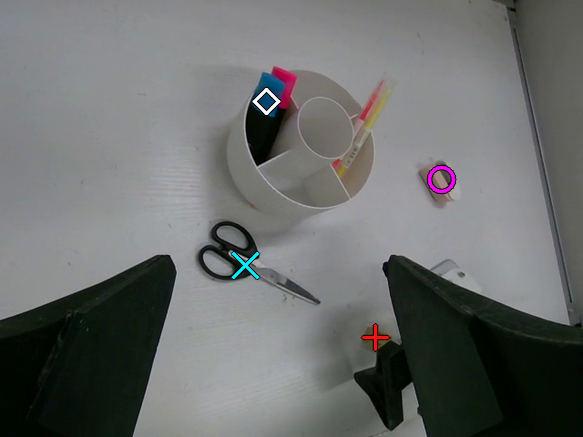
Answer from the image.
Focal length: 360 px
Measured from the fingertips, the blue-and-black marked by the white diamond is 22.9 centimeters away.
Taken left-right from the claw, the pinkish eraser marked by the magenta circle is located 22.5 centimeters to the right.
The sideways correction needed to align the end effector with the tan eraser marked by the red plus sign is 11.0 centimeters to the right.
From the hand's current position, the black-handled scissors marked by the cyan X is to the left.
